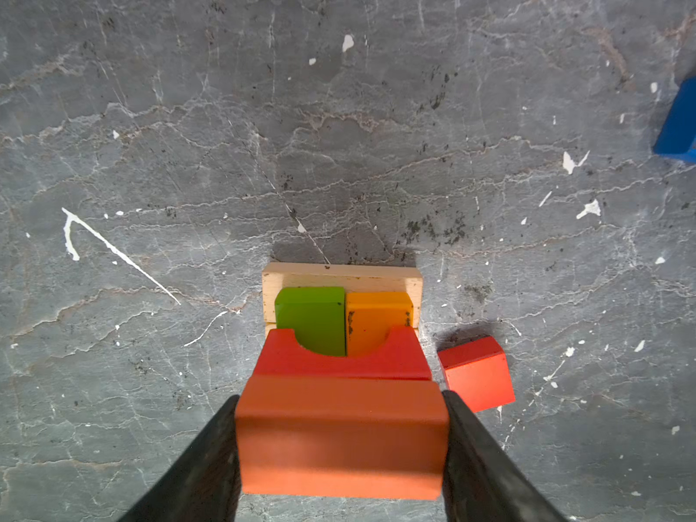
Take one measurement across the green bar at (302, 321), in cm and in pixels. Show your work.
Actual size ≈ 2.9 cm
Edge pixels: (277, 322), (344, 321)
Size in pixels = sqrt((344 - 277)^2 + (322 - 321)^2) = 67 px
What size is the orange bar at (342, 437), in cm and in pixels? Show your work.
Actual size ≈ 5.8 cm
Edge pixels: (237, 433), (447, 441)
Size in pixels = sqrt((447 - 237)^2 + (441 - 433)^2) = 210 px
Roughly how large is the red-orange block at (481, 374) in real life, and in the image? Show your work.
Actual size ≈ 3.0 cm
Edge pixels: (448, 385), (508, 367)
Size in pixels = sqrt((508 - 448)^2 + (385 - 367)^2) = 63 px
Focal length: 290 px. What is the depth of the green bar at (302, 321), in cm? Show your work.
Depth = focal length * actual size / size in pixels = 290 * 2.9 / 67 = 12.6 cm
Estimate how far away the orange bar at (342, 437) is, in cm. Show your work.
Depth = focal length * actual size / size in pixels = 290 * 5.8 / 210 = 8.0 cm
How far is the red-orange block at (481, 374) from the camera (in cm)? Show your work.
Depth = focal length * actual size / size in pixels = 290 * 3.0 / 63 = 13.8 cm
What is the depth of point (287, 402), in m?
0.08
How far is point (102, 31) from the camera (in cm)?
12.4
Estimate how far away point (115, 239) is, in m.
0.15
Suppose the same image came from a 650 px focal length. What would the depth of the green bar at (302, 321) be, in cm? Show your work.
Depth = focal length * actual size / size in pixels = 650 * 2.9 / 67 = 28.1 cm
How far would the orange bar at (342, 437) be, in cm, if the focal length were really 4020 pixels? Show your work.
Depth = focal length * actual size / size in pixels = 4020 * 5.8 / 210 = 111.0 cm
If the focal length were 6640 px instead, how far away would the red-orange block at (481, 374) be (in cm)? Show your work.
Depth = focal length * actual size / size in pixels = 6640 * 3.0 / 63 = 316.2 cm
